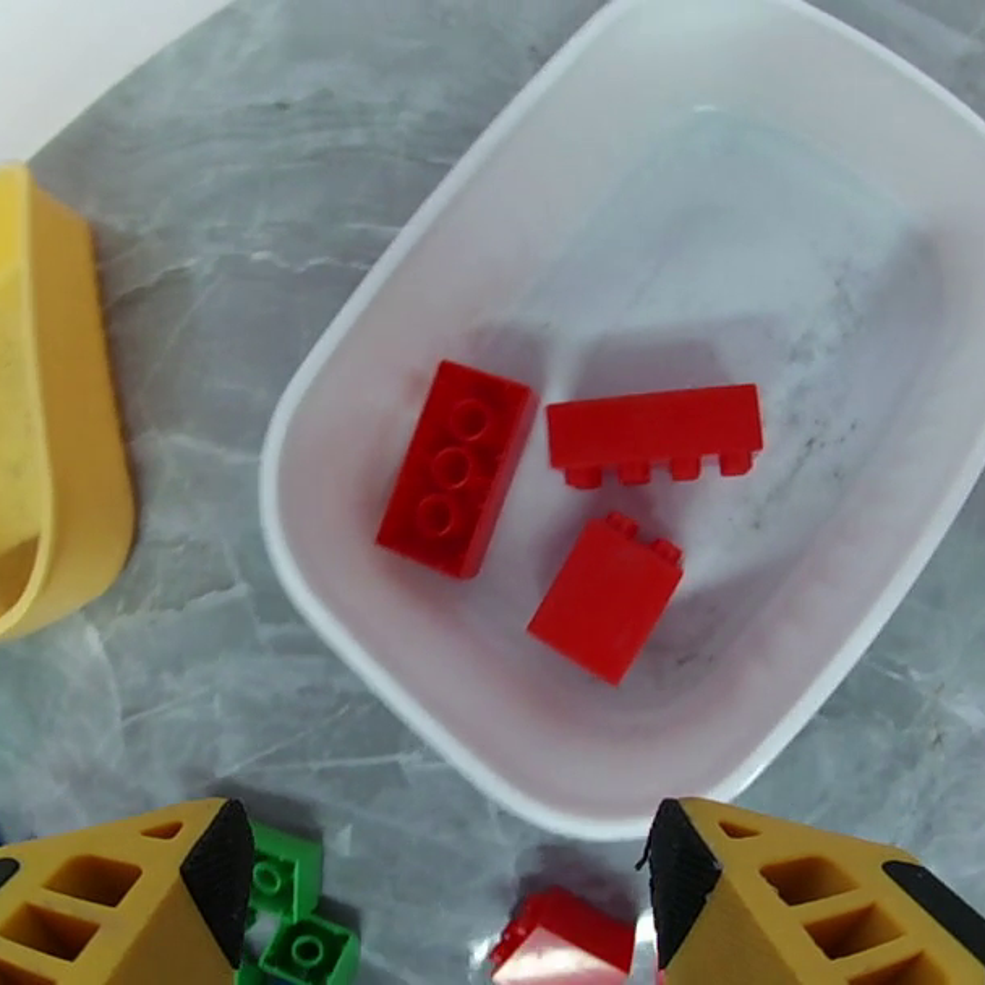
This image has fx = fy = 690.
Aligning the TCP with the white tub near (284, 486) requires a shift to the left.
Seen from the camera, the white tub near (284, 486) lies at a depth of 191 millimetres.
